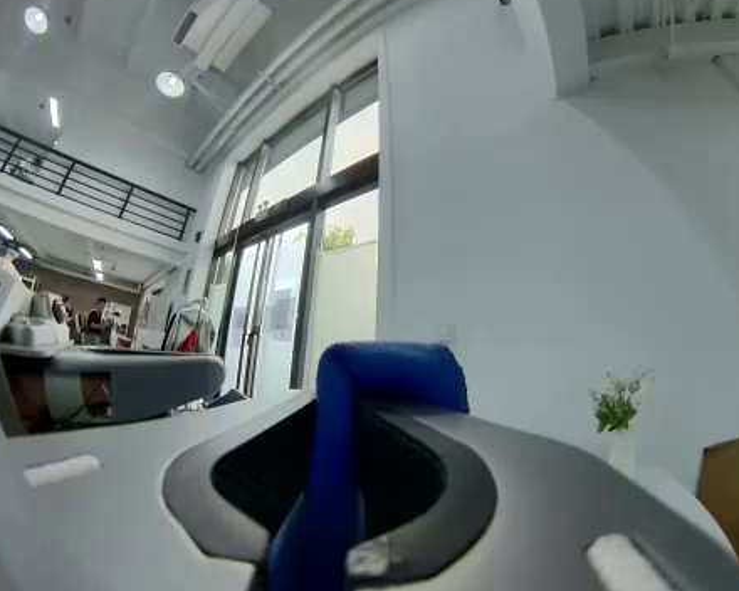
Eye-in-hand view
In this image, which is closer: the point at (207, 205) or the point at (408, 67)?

the point at (408, 67)

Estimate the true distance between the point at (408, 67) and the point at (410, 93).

approximately 0.35 metres

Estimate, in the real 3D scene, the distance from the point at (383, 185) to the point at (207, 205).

approximately 4.00 metres

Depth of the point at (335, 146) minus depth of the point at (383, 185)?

approximately 1.05 metres

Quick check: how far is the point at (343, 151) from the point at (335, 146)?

approximately 0.20 metres

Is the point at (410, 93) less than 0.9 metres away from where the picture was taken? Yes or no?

no

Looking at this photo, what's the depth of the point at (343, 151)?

approximately 2.44 metres

